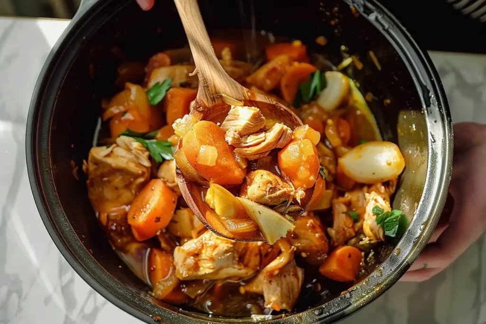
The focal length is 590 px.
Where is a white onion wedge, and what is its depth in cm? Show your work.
Pixel: (372, 162)
Opposite edges: (341, 165), (404, 159)
Size in the image = sqrt((404 - 341)**2 + (165 - 159)**2) = 63 px
Actual size ~ 3.8 cm
Distance = focal length * actual size / size in the image = 590 * 3.8 / 63 = 35.6 cm
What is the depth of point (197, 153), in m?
0.30
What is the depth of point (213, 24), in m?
0.38
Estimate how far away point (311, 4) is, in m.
0.36
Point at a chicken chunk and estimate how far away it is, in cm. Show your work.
Pixel: (216, 258)
Opposite edges: (174, 260), (259, 257)
Size in the image = sqrt((259 - 174)**2 + (260 - 257)**2) = 85 px
Actual size ~ 4.9 cm
Distance = focal length * actual size / size in the image = 590 * 4.9 / 85 = 34.0 cm
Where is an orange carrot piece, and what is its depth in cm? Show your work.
Pixel: (224, 153)
Opposite edges: (191, 127), (236, 184)
Size in the image = sqrt((236 - 191)**2 + (184 - 127)**2) = 73 px
Actual size ~ 3.6 cm
Distance = focal length * actual size / size in the image = 590 * 3.6 / 73 = 29.1 cm
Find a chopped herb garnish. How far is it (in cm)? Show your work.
Pixel: (152, 144)
Opposite edges: (126, 129), (173, 157)
Size in the image = sqrt((173 - 126)**2 + (157 - 129)**2) = 55 px
Actual size ~ 3.3 cm
Distance = focal length * actual size / size in the image = 590 * 3.3 / 55 = 35.4 cm
